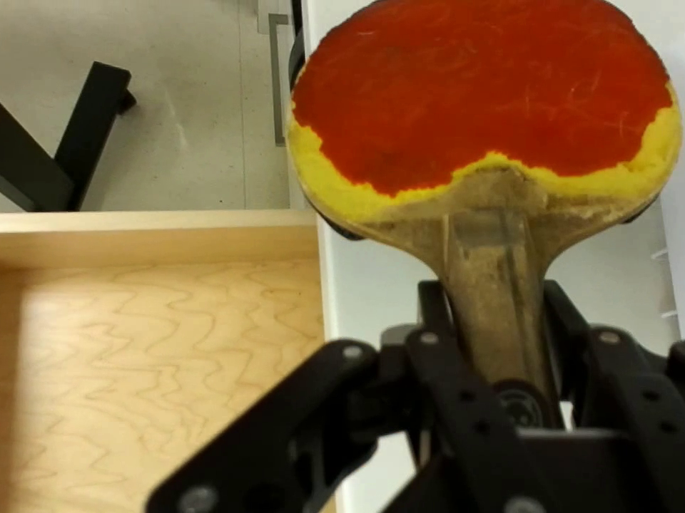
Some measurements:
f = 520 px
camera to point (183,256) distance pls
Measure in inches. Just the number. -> 15.9
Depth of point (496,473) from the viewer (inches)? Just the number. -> 2.9
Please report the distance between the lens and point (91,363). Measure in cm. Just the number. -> 39.2
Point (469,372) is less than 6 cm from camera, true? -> No.
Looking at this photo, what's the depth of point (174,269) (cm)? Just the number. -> 41.7
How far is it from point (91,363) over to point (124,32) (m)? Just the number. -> 1.040
